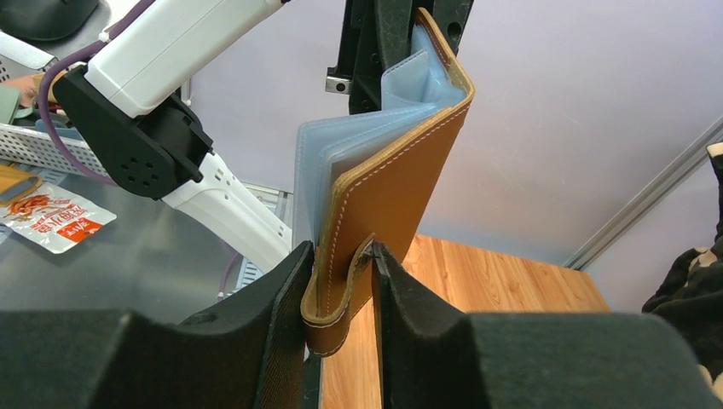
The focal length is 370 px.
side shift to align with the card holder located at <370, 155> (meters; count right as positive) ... 0.010
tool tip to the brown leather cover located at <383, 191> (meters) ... 0.034
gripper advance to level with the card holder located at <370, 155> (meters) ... 0.009
